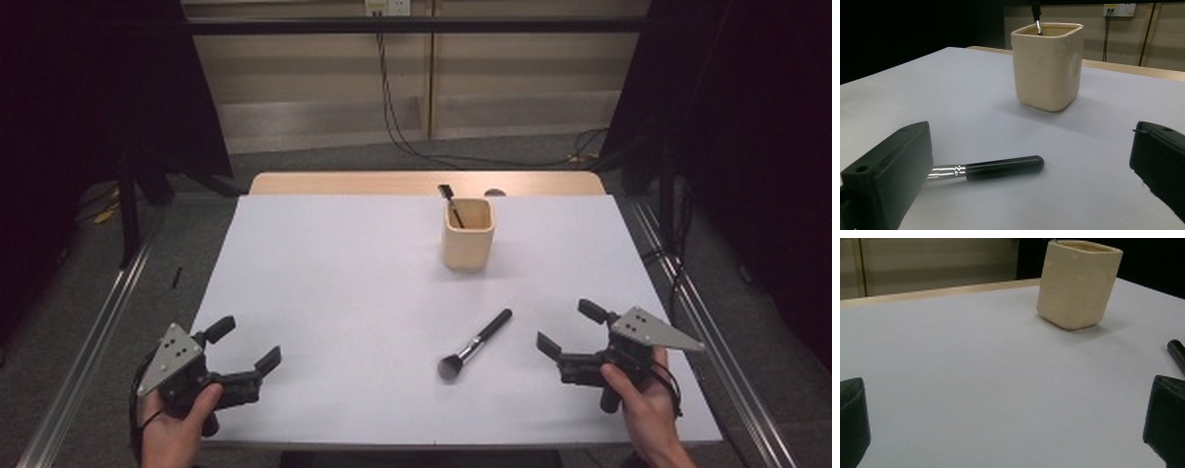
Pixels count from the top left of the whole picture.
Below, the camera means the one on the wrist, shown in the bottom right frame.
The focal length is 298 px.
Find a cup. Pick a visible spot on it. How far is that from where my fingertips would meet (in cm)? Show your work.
Where the fingertips would meet: pixel (1002, 389), depth ≈ 11.4 cm
Cup: pixel (1078, 282), depth ≈ 38.3 cm
Ahead = object depth − fingertip depth = 38.3 − 11.4 = 26.9 cm
Right of the fingertips ≈ 12.2 cm
Down from the fingertips ≈ -12.1 cm
Total distance = √(ahead² + right² + down²) = √(26.9² + 12.2² + (-12.1)²) = 31.9 cm
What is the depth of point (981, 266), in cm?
180.3
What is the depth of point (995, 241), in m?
1.767
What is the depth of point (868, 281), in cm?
148.6
